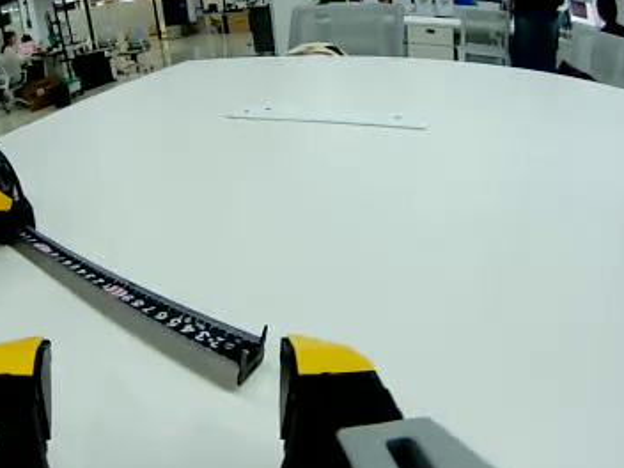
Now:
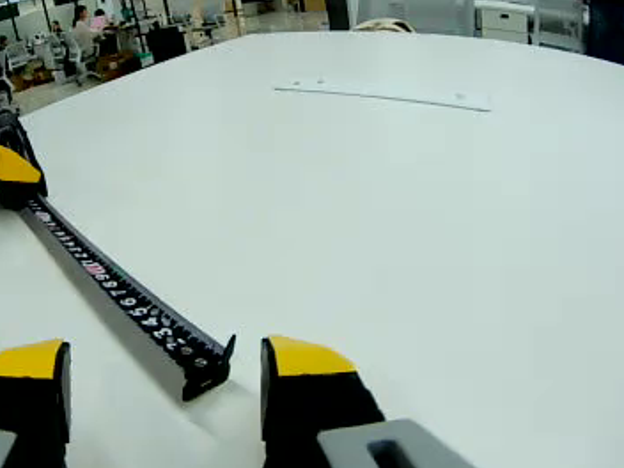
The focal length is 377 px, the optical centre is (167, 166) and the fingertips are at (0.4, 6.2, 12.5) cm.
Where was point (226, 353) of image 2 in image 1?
[264, 342]
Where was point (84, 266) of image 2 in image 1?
[106, 291]
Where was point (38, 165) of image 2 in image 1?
[20, 196]
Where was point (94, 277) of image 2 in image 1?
[121, 299]
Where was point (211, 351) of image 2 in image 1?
[248, 342]
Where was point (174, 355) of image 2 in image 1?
[221, 351]
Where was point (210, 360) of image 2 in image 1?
[250, 349]
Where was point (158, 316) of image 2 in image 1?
[192, 322]
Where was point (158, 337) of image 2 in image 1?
[200, 340]
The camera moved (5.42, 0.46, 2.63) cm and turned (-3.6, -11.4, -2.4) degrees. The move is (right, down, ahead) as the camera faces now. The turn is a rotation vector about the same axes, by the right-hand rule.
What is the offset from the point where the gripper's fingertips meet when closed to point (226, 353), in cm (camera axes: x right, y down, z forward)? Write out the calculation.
Match in image 1: (264, 342)
Lens distortion: large, but it mostly cancels out here
With the camera's turn undone = (264, 342) rotated by (3.6, 11.4, 2.4) degrees = (338, 331)
Parallax in x = 338 − 226 = 112 px
Pixels from centre = 338 − 167 = 171 px
Depth = (focal length × move right − pixels from centre × move ahead) ÷ parallax = (377 × 5.42 − 171 × 2.63) ÷ 112 = (2043.34 − 449.73) ÷ 112 = 1593.61 ÷ 112 = 14.2 cm
Right of the camera ≈ 2.4 cm
Down from the camera ≈ 7.8 cm
Offset = (right, down, depth) − fingertips = (2.4, 7.8, 14.2) − (0.4, 6.2, 12.5) = (2.0, 1.6, 1.7) cm
Between the fingers? no
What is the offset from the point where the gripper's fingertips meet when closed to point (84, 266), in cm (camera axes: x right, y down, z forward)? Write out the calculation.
Match in image 1: (106, 291)
Lens distortion: small
With the camera's turn undone = (106, 291) rotated by (3.6, 11.4, 2.4) degrees = (177, 263)
Parallax in x = 177 − 84 = 93 px
Pixels from centre = 177 − 167 = 10 px
Depth = (focal length × move right − pixels from centre × move ahead) ÷ parallax = (377 × 5.42 − 10 × 2.63) ÷ 93 = (2043.34 − 26.3) ÷ 93 = 2017.04 ÷ 93 = 21.7 cm
Right of the camera ≈ -5.0 cm
Down from the camera ≈ 6.0 cm
Offset = (right, down, depth) − fingertips = (-5.0, 6.0, 21.7) − (0.4, 6.2, 12.5) = (-5.4, -0.2, 9.2) cm
Between the fingers? no
